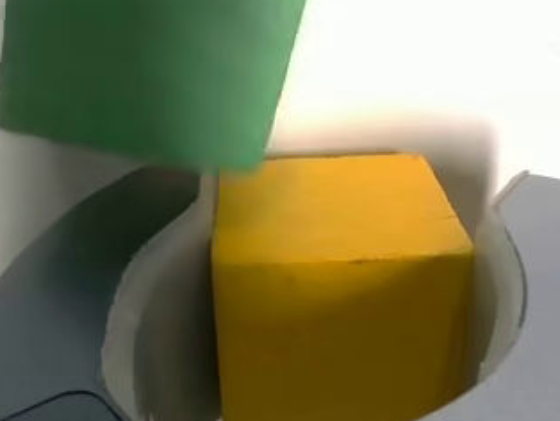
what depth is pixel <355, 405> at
4.4 in.

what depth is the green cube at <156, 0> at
3.7 in.

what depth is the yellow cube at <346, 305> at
4.1 in.

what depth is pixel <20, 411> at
2.8 in.

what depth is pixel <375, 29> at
5.5 in.

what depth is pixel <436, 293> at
4.1 in.

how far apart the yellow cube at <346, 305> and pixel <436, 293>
0.5 in.

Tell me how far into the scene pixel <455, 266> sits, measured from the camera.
4.1 in.

